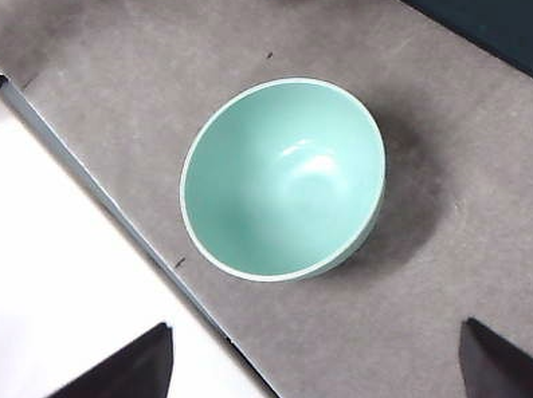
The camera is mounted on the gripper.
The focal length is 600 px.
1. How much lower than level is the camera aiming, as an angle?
60 deg.
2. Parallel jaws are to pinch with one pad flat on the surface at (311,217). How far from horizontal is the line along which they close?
84 deg.
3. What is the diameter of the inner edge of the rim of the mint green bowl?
11.2 centimetres.
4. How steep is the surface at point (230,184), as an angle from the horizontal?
62 deg.
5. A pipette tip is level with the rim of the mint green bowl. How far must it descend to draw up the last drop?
5.5 centimetres.
